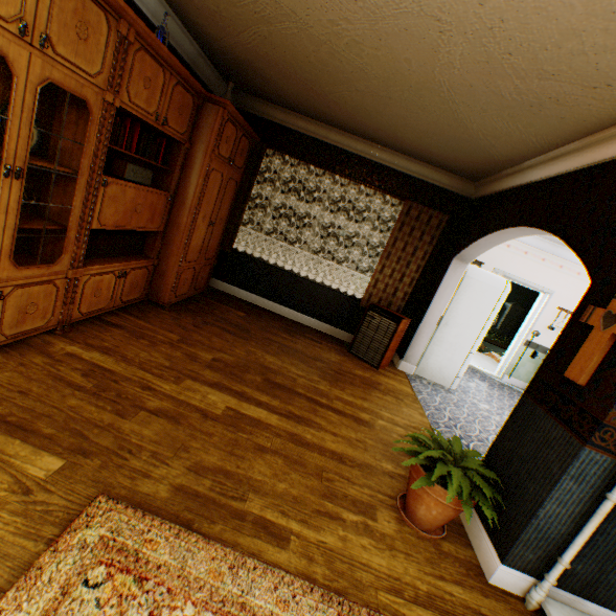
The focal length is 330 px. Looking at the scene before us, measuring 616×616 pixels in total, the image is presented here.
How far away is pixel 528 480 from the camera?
7.31 feet

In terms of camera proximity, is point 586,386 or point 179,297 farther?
point 179,297

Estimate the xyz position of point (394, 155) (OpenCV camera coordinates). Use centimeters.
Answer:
(136, -241, 538)

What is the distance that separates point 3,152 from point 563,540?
13.4 feet

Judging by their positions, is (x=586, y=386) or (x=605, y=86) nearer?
(x=586, y=386)

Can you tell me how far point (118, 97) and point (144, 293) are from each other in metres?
2.23

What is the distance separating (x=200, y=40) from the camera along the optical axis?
4018 millimetres

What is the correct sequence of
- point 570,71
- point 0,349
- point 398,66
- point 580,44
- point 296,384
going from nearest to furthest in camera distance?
point 580,44 → point 570,71 → point 0,349 → point 398,66 → point 296,384

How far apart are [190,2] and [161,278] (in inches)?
113

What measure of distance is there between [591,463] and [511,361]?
6753 mm

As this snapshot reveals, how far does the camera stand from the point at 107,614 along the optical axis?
49.2 inches

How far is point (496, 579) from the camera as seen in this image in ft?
7.17

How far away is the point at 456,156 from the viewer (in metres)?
4.54

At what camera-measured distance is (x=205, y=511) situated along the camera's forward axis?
1866 millimetres

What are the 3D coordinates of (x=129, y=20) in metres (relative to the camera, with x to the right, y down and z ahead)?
(-1.27, -2.04, 2.37)

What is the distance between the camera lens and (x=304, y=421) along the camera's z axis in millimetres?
3127

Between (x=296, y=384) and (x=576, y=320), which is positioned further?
(x=296, y=384)

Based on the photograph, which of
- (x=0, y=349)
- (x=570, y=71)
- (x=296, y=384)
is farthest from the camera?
(x=296, y=384)

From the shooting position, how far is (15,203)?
2101 mm

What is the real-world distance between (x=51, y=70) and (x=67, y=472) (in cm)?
237

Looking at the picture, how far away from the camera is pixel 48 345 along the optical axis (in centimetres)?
271

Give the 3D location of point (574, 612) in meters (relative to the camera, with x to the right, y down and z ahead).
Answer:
(1.62, 1.86, 2.07)

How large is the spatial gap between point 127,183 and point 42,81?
1.10 metres
